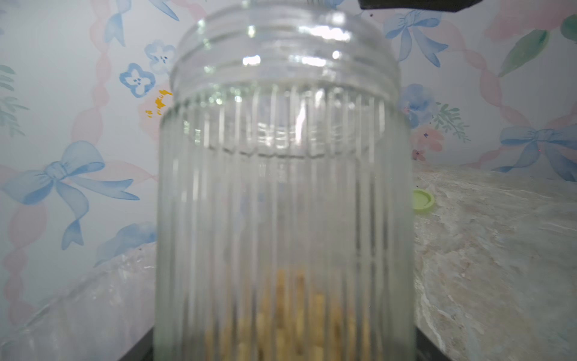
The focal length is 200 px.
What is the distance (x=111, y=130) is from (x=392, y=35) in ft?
2.45

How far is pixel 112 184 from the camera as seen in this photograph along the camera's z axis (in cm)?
44.4

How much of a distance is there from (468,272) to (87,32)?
82.5 centimetres

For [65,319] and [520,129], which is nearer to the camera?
[65,319]

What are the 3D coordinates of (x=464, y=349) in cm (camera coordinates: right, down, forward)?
(26.6, 22.9, 29.7)

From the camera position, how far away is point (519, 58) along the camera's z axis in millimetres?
438

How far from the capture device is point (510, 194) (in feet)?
1.51

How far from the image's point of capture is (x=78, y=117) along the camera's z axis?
0.39m

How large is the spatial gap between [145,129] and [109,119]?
6.3cm

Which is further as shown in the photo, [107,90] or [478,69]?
[478,69]

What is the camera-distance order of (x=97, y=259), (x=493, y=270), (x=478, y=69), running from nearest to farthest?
(x=493, y=270)
(x=97, y=259)
(x=478, y=69)

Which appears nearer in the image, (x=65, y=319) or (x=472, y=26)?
(x=65, y=319)

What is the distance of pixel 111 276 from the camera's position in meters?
0.23

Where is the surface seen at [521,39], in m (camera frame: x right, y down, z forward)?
(0.497, -0.283, 0.424)

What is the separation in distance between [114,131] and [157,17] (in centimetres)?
24.9

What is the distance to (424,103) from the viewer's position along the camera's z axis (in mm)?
603

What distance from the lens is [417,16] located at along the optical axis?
51.9 cm

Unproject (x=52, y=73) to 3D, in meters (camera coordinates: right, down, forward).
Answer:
(-0.416, -0.186, 0.362)

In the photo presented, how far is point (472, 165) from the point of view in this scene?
59.9 cm

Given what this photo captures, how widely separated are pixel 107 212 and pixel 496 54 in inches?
36.81

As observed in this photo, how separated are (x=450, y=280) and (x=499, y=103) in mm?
432

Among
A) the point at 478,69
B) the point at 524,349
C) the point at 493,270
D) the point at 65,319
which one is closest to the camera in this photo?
the point at 65,319

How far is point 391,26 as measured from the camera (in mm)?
566
